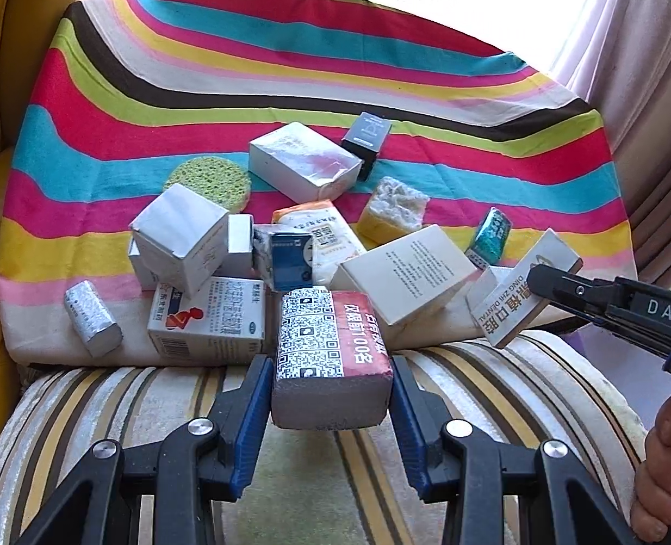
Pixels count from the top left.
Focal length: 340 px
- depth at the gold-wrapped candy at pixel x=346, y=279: no gold-wrapped candy in view
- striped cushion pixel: x=279, y=515
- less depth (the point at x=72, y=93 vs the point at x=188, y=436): the point at x=188, y=436
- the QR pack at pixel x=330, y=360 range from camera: 10.7 cm
